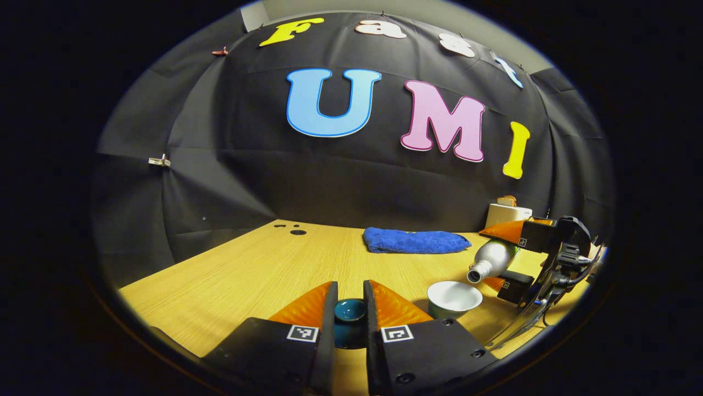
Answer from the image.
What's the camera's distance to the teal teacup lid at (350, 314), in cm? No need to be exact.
9 cm
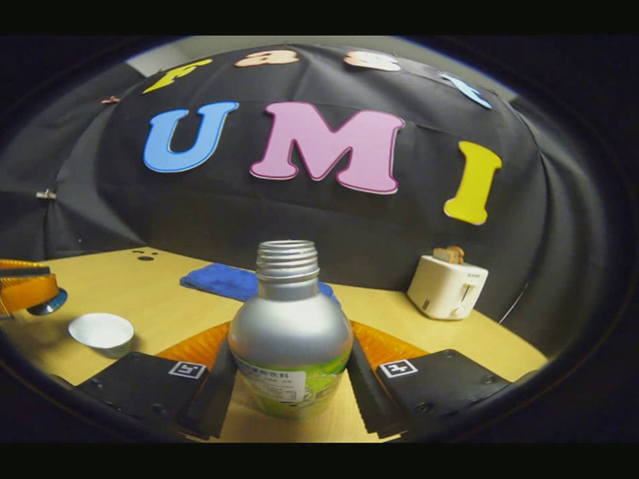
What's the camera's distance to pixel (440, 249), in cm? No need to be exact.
53 cm
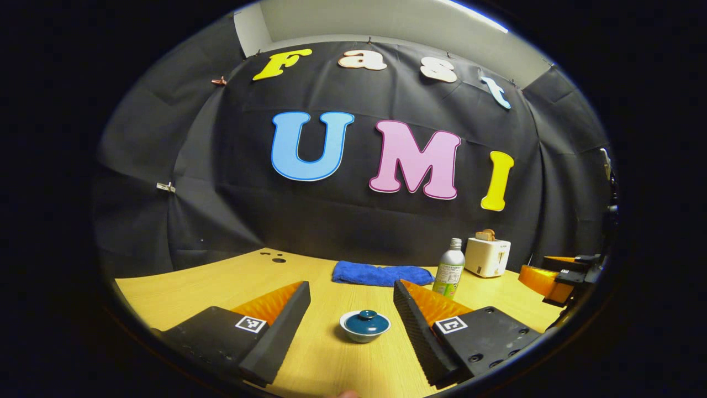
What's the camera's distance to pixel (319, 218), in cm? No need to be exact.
68 cm
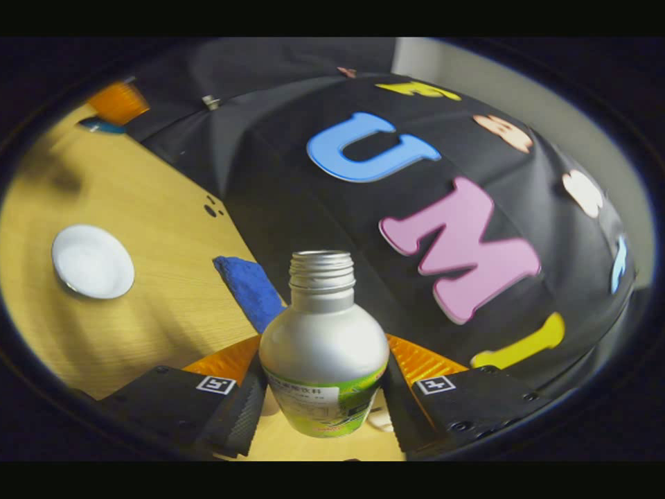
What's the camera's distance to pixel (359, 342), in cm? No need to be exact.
8 cm
